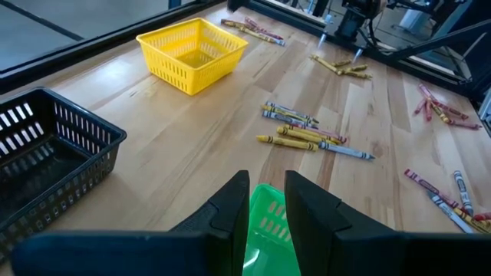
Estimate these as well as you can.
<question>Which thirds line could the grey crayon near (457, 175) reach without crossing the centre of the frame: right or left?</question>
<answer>Right.</answer>
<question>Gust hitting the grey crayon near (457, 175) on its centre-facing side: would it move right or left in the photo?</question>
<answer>Right.</answer>
